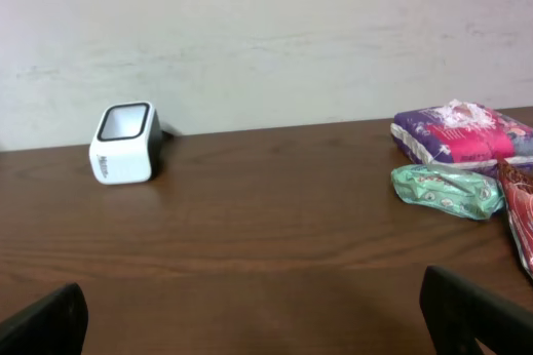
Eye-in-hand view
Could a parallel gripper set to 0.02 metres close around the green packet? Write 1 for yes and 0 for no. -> 0
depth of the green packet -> 0.350 metres
